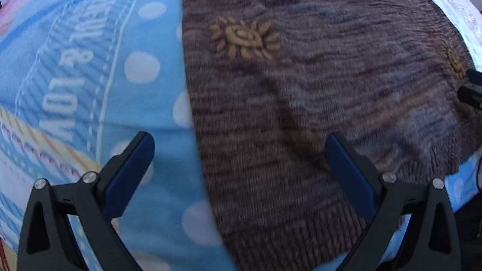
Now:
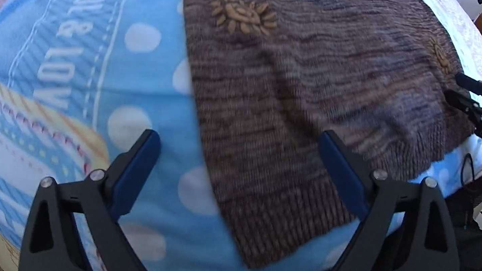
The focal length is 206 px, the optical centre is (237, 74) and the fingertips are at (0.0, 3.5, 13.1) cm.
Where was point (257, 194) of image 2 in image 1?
[261, 227]
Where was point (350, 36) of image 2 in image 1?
[359, 51]
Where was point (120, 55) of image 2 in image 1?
[120, 87]
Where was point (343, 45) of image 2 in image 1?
[352, 62]
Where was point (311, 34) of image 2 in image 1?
[317, 54]
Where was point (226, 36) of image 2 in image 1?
[227, 62]
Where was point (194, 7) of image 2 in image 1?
[193, 32]
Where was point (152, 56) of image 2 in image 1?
[151, 88]
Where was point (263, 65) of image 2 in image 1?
[265, 93]
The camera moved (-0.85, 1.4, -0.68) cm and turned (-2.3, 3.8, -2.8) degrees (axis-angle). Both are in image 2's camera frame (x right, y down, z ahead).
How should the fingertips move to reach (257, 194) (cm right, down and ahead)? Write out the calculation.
Same point in image 1: (261, 227)
Lens distortion: too large to triangulate
Depth ≈ 10.2 cm
Right of the camera ≈ 1.1 cm
Down from the camera ≈ 6.8 cm
From the fingertips = (right, down, depth) − fingertips = (1.1, 6.8, 10.2) − (0.0, 3.5, 13.1) = (1.1, 3.3, -2.9) cm
Would closing now pinch that exact spot? no
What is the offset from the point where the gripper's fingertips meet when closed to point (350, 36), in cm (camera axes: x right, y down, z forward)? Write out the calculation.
Same point in image 1: (359, 51)
Lens distortion: too large to triangulate
Depth ≈ 16.6 cm
Right of the camera ≈ 10.3 cm
Down from the camera ≈ -3.5 cm
From the fingertips = (right, down, depth) − fingertips = (10.3, -3.5, 16.6) − (0.0, 3.5, 13.1) = (10.3, -7.0, 3.5) cm
Would closing now pinch that exact spot? no
